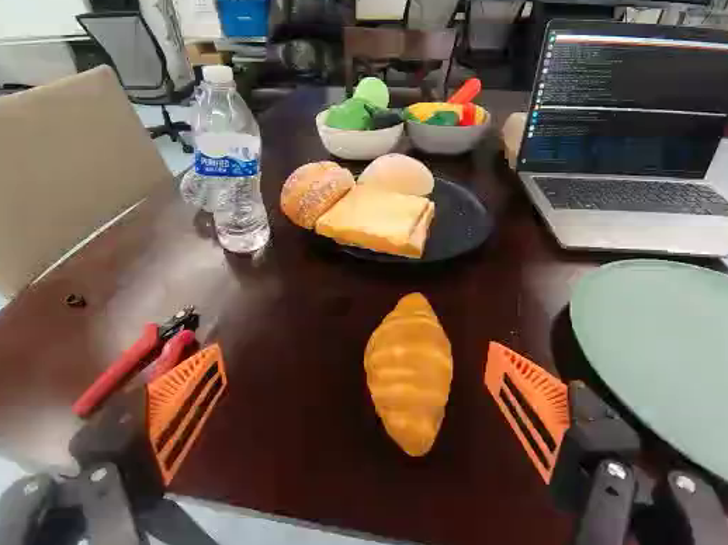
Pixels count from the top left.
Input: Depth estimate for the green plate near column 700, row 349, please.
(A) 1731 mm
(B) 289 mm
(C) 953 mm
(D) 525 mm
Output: (B)
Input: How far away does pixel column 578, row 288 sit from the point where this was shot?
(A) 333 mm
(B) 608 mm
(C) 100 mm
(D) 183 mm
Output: (A)
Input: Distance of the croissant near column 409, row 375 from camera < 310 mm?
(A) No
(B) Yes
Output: (B)
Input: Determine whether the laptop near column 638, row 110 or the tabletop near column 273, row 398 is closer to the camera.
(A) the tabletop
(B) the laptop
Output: (A)
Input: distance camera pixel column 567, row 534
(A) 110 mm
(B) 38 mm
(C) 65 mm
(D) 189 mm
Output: (D)
